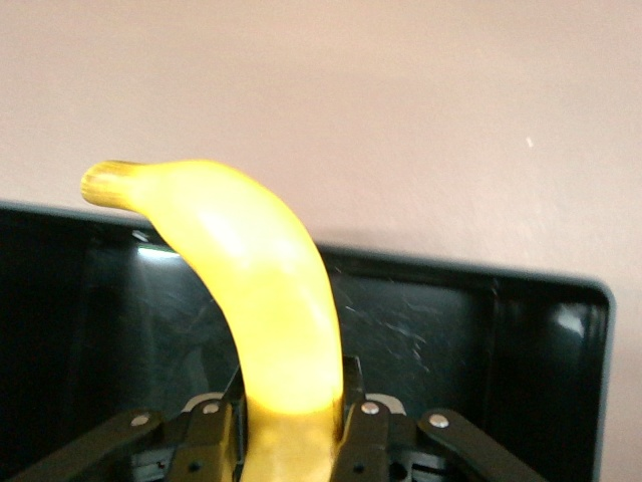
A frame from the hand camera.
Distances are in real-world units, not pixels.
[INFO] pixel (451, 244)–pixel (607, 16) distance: 9 inches
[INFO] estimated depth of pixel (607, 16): 12 inches
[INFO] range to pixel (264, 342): 5 inches
